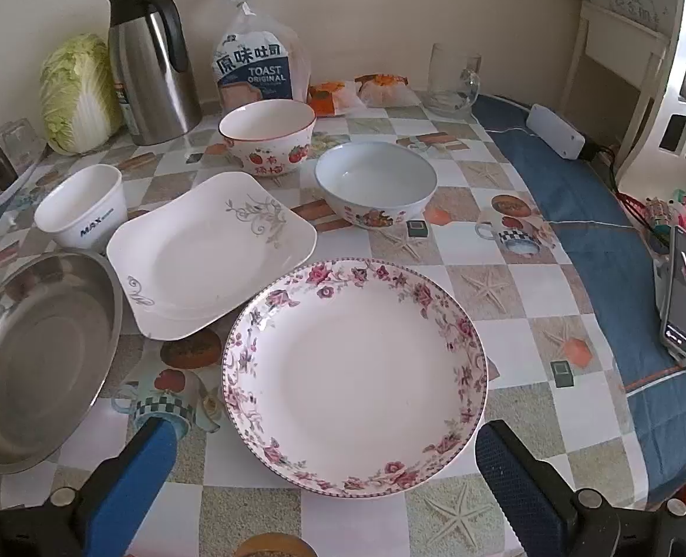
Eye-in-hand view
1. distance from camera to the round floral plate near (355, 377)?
25.0 centimetres
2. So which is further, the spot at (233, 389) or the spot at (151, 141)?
The spot at (151, 141)
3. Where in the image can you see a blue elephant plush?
Blue elephant plush not visible
